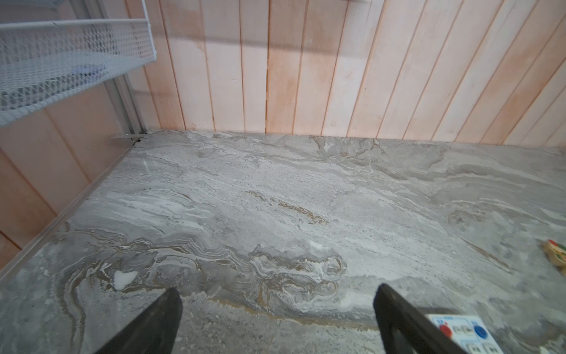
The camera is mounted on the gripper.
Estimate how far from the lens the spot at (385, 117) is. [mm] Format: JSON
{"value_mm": 472}
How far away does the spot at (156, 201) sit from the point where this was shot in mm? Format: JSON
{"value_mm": 269}
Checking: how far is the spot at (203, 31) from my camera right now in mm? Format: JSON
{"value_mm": 366}
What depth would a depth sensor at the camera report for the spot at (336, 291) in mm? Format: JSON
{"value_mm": 198}
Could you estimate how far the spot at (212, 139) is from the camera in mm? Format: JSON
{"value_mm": 402}
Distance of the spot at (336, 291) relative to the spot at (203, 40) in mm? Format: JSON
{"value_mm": 439}
